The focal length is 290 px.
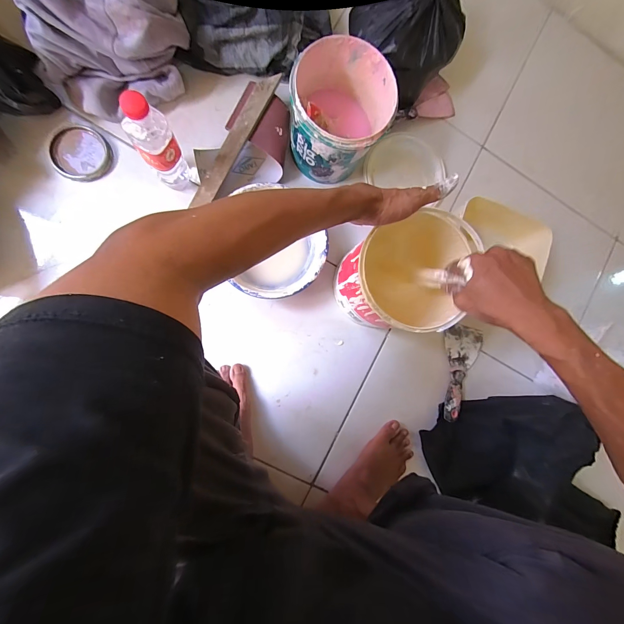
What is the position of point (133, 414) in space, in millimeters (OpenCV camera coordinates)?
(-77, 44, 127)

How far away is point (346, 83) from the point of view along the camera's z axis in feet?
1.731

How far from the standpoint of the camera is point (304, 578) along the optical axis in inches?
9.34

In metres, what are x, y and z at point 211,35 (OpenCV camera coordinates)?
(-0.173, -0.474, 0.505)

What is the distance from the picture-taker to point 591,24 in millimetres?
709

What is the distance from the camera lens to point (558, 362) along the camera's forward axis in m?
0.296

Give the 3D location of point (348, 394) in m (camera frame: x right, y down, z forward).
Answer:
(0.073, 0.165, 0.590)

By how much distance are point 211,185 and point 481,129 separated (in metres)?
0.598

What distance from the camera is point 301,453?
0.571 m

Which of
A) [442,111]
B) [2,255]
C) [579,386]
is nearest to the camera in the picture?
[579,386]

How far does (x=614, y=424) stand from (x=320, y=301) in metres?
0.431

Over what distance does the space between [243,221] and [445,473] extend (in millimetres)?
644

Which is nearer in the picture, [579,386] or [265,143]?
[579,386]

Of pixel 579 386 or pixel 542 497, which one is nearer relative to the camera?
pixel 579 386

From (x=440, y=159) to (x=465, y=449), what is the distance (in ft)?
1.972

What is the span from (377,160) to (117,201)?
1.672 feet

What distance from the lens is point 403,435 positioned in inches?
23.17

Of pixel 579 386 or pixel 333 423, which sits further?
pixel 333 423

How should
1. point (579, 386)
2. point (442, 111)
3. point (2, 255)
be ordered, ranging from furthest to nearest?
point (442, 111)
point (2, 255)
point (579, 386)

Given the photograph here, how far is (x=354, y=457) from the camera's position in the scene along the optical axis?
0.577m

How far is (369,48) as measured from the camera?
453mm

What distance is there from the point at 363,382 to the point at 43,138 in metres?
0.726

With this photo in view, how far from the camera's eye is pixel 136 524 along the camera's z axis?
0.125 m
